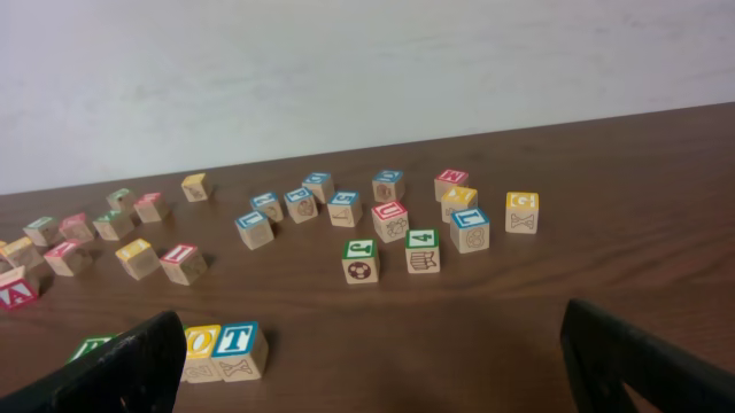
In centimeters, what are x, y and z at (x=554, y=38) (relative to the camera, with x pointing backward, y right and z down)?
(-52.3, 26.9, -23.6)

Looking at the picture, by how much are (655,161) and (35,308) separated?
732 millimetres

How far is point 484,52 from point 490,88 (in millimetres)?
55

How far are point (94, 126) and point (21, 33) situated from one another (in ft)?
0.504

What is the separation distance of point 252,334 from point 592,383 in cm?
24.4

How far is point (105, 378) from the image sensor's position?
0.067 meters

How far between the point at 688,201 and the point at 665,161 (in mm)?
94

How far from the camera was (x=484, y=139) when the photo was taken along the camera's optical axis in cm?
58.0

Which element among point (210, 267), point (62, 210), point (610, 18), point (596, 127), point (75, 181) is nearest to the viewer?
point (210, 267)

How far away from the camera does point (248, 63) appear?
55.8cm

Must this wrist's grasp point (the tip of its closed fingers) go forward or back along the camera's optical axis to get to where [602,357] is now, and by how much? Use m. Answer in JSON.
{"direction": "back", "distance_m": 0.017}

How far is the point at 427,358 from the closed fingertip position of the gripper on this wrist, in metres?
0.201

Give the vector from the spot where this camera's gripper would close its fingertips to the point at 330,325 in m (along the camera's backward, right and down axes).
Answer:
(-0.220, -0.028, 0.067)

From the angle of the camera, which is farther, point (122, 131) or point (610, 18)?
point (122, 131)

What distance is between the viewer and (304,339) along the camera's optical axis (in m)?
0.308

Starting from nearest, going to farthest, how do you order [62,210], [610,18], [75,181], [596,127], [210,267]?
[210,267], [610,18], [596,127], [62,210], [75,181]

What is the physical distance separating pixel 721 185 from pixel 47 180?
39.84 inches

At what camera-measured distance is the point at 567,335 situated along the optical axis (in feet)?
0.298

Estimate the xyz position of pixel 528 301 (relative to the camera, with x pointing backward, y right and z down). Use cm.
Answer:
(-30.3, 13.5, 7.9)

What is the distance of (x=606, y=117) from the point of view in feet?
1.897

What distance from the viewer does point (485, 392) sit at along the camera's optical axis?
9.65 inches

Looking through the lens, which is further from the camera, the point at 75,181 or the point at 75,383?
the point at 75,181

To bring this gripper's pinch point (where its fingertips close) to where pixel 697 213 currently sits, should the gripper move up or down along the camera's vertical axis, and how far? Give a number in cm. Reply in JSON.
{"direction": "up", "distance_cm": 2.6}

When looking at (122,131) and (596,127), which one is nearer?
(596,127)

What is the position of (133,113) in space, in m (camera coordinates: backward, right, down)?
(-0.608, -0.379, -0.151)

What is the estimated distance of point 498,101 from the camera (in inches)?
22.49

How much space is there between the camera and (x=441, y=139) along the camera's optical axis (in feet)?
1.985
